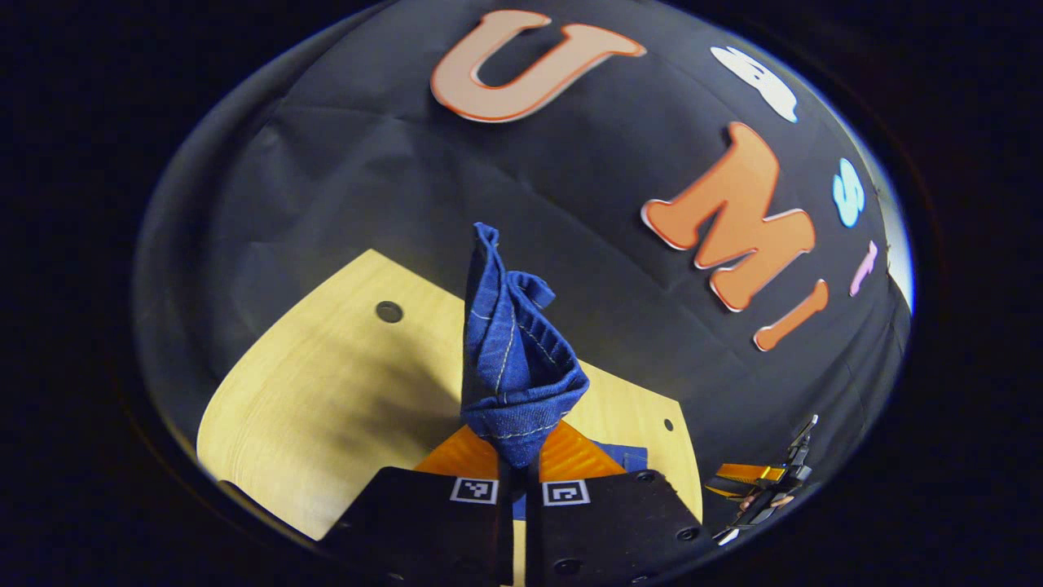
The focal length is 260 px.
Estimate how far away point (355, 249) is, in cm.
46.2
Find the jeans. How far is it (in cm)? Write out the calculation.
Position in the image: (513, 359)
Endpoints: (463, 344), (571, 348)
Apparent size = sqrt((571 - 463)**2 + (348 - 344)**2) = 108 px
Actual size ~ 4.2 cm
Depth = focal length * actual size / apparent size = 260 * 4.2 / 108 = 10.1 cm
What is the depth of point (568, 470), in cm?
7.9
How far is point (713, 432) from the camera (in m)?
0.674
